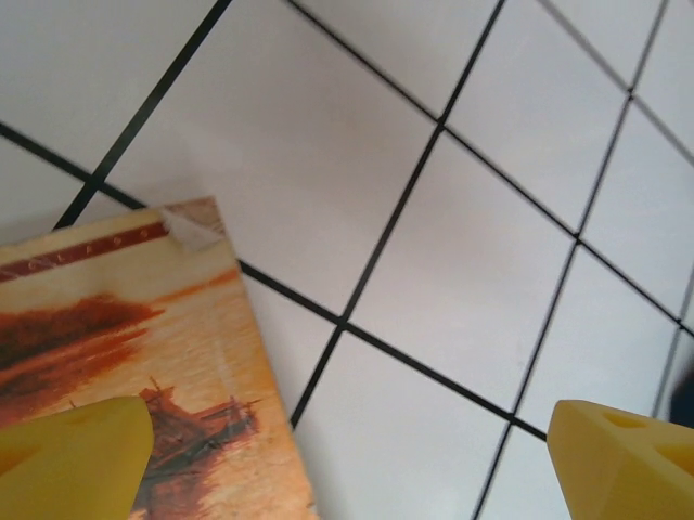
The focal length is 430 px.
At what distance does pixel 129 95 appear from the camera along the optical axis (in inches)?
5.64

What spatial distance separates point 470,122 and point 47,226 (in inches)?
6.87

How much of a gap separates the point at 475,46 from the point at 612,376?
18.6 cm

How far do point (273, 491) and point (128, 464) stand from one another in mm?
56

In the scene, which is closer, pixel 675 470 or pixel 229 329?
pixel 675 470

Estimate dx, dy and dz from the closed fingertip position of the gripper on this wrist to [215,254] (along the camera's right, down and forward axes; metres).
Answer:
(-0.039, -0.037, 0.031)

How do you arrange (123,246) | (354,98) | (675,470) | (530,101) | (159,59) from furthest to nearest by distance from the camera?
(530,101), (354,98), (159,59), (123,246), (675,470)

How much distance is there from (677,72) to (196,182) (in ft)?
0.986

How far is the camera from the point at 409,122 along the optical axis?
187mm

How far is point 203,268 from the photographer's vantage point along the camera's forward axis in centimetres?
12.3

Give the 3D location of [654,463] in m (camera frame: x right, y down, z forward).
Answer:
(0.047, 0.031, 0.065)

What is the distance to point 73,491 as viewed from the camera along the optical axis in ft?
0.229

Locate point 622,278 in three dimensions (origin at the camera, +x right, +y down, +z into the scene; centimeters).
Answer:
(15.5, 0.9, 23.8)

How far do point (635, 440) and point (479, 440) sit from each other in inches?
5.18

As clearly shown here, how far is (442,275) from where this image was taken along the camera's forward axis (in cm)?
19.0

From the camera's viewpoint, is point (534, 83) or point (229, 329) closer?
point (229, 329)

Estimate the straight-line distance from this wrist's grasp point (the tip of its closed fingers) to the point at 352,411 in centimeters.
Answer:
8.0

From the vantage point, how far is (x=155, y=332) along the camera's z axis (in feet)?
0.389

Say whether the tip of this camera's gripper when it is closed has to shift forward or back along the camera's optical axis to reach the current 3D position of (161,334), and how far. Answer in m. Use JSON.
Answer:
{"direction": "forward", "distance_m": 0.025}

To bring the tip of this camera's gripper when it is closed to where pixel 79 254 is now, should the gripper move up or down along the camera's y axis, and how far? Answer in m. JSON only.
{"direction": "up", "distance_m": 0.036}

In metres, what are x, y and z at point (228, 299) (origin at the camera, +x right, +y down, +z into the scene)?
(-0.034, 0.011, 0.125)

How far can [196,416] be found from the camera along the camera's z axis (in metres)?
0.122

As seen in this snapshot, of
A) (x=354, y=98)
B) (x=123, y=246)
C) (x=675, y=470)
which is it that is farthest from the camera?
(x=354, y=98)

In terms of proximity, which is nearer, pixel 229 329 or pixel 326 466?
pixel 229 329

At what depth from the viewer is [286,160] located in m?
0.164

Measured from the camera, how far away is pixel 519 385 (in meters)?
0.204

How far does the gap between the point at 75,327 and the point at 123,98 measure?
0.078 metres
